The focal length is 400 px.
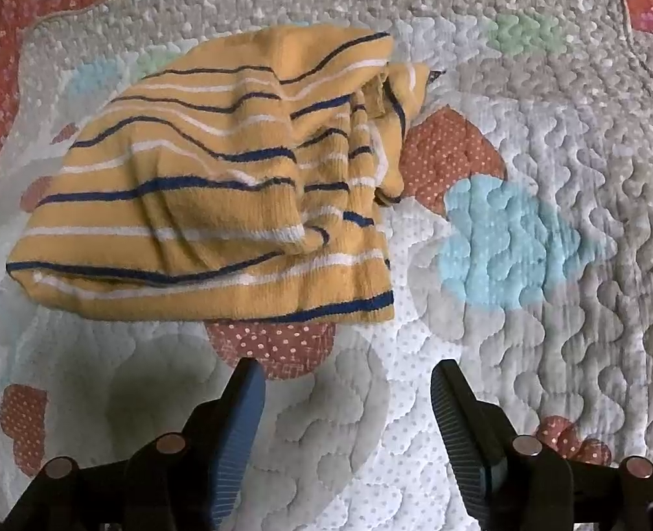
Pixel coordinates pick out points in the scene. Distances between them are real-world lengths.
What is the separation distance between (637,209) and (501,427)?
179mm

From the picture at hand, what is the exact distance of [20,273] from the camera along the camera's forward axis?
0.182m

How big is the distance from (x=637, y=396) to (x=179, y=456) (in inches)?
7.24

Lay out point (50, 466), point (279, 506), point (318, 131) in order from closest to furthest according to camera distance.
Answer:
point (50, 466) < point (279, 506) < point (318, 131)

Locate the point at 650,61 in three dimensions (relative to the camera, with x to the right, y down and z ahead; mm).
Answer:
(314, -200, 254)

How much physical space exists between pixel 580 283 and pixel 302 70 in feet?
0.686

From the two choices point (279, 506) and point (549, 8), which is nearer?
point (279, 506)

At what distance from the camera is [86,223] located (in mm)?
175

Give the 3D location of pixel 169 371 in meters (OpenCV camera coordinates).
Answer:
(-0.073, 0.049, 0.171)

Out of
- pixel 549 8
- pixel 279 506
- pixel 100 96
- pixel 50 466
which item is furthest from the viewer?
pixel 100 96

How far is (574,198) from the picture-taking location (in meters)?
0.200

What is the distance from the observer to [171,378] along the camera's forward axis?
0.554 ft

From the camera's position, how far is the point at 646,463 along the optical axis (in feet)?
0.189

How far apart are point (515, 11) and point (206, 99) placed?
0.323 metres

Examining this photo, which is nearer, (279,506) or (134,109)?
(279,506)

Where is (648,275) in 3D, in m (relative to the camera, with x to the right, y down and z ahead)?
(0.165, 0.006, 0.156)

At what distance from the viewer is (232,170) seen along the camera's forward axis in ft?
0.519

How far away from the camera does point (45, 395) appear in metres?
0.177

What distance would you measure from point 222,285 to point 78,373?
101 mm

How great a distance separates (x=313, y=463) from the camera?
0.151 metres

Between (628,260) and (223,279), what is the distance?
203mm

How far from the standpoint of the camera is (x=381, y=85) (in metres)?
0.252

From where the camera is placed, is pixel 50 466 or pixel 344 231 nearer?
pixel 50 466
